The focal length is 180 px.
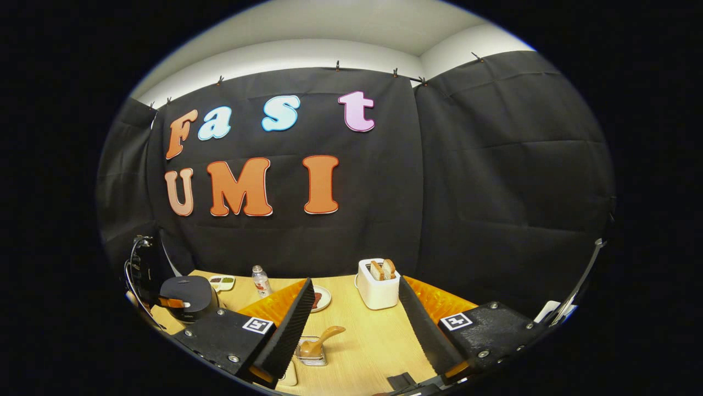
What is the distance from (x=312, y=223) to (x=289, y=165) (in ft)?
1.088

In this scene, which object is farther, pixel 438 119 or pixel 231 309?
pixel 438 119

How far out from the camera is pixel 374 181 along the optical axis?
0.863m

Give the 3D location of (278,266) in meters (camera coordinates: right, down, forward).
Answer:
(-0.398, 0.384, 0.812)

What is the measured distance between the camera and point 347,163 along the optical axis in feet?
2.705

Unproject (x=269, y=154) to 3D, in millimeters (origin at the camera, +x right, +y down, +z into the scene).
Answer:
(-399, -256, 739)

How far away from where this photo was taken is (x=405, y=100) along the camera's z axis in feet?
2.806

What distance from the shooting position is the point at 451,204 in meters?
0.747

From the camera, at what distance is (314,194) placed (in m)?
0.811

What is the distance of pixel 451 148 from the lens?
28.94 inches

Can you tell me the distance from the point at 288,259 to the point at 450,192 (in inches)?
35.25

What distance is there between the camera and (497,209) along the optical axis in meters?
0.530

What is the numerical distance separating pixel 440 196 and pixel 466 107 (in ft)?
1.792

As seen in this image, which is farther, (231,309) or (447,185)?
(447,185)

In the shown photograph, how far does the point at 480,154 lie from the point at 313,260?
99.1 cm

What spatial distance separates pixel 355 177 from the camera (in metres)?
0.841
